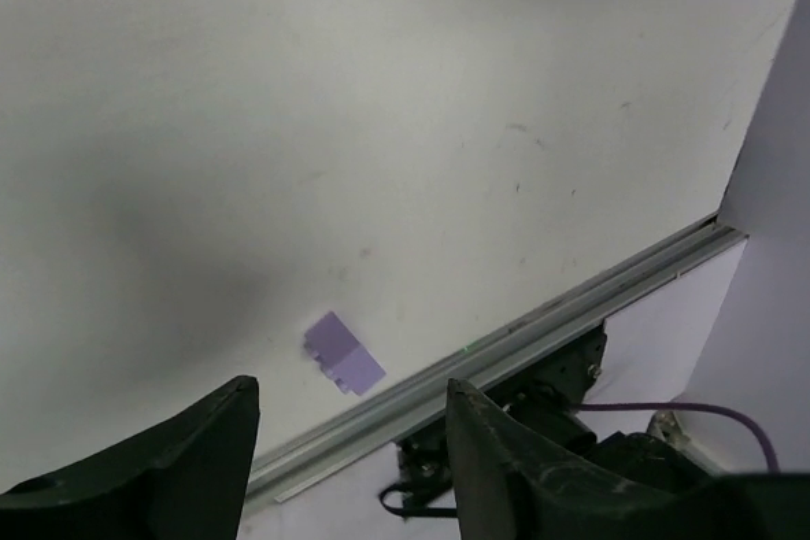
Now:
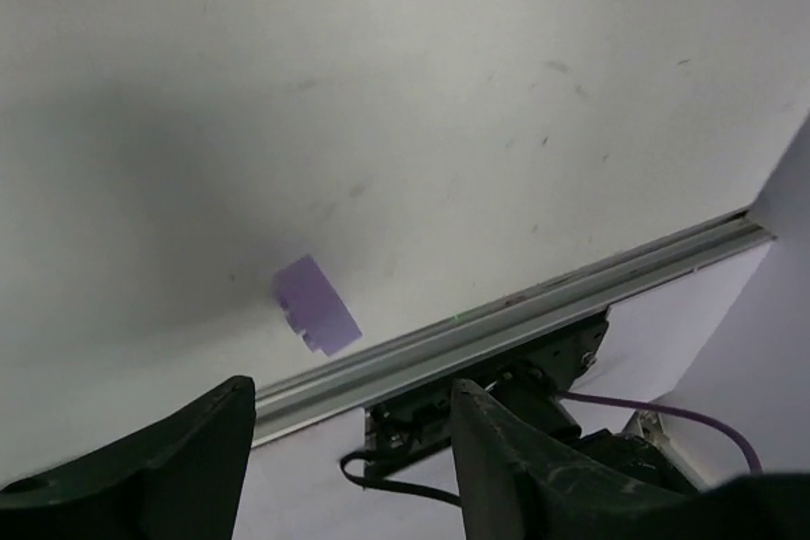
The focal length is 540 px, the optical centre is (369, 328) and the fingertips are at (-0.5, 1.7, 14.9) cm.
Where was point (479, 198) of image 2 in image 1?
[468, 243]
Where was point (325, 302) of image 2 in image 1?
[350, 349]
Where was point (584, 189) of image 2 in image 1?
[559, 222]
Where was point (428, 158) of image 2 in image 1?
[420, 217]
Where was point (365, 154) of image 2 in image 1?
[367, 221]
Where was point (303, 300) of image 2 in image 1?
[331, 350]
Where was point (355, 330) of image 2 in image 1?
[379, 371]
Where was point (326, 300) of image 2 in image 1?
[351, 348]
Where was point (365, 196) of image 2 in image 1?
[372, 256]
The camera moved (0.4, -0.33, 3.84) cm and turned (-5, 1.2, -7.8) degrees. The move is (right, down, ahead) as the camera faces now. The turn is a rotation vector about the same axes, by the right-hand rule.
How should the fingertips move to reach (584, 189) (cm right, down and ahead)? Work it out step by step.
In image 1: (559, 222)
Lens distortion: small
Corrected for the turn = (559, 222) rotated by (5, -1.2, 7.8) degrees = (566, 200)
Shift in x = 566 − 584 = -18 px
Pixels from centre = 566 − 369 = 197 px
Depth = (focal length × move right − pixels from centre × move ahead) ÷ shift = (540 × 0.4 − 197 × 3.84) ÷ (-18) = (216 − 756.48) ÷ (-18) = -540.48 ÷ (-18) = 30.0 cm
Right of the camera ≈ 12.1 cm
Down from the camera ≈ -7.8 cm
Offset = (right, down, depth) − fingertips = (12.1, -7.8, 30.0) − (-0.5, 1.7, 14.9) = (12.6, -9.5, 15.1) cm
Between the fingers? no
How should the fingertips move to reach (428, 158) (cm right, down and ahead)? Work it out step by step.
In image 1: (420, 217)
Lens distortion: small
Corrected for the turn = (420, 217) rotated by (5, -1.2, 7.8) degrees = (428, 175)
Shift in y = 175 − 158 = 17 px
Pixels from centre = 175 − 328 = -153 px
Depth = (focal length × move down − pixels from centre × move ahead) ÷ shift = (540 × (-0.33) − (-153) × 3.84) ÷ 17 = (-178.2 − (-587.52)) ÷ 17 = 409.32 ÷ 17 = 24.1 cm
Right of the camera = (x − centre x) × depth ÷ focal length = (428 − 369) × 24.1 ÷ 540 = 2.6 cm
Down from the camera = (y − centre y) × depth ÷ focal length = (158 − 328) × 24.1 ÷ 540 = -7.6 cm
Offset = (right, down, depth) − fingertips = (2.6, -7.6, 24.1) − (-0.5, 1.7, 14.9) = (3.1, -9.3, 9.2) cm
Between the fingers? no
